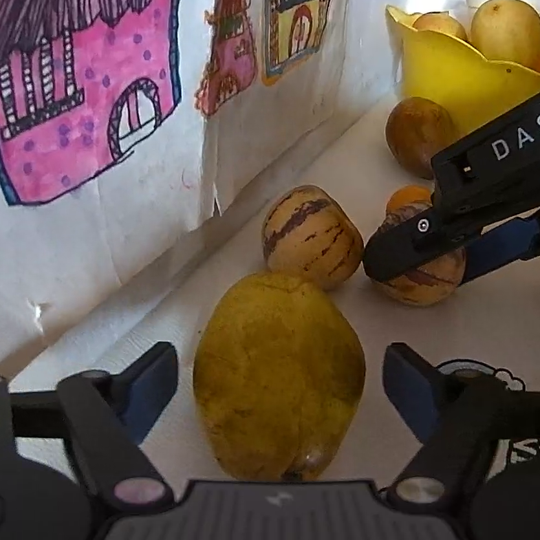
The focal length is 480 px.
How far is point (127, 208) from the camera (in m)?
0.150
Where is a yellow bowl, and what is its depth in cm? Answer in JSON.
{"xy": [442, 71], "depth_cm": 33.3}
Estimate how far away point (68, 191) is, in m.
0.126
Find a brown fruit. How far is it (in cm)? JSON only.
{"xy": [421, 129], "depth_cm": 31.6}
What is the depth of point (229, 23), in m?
0.171
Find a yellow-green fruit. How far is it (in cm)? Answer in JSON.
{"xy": [280, 363], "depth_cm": 11.9}
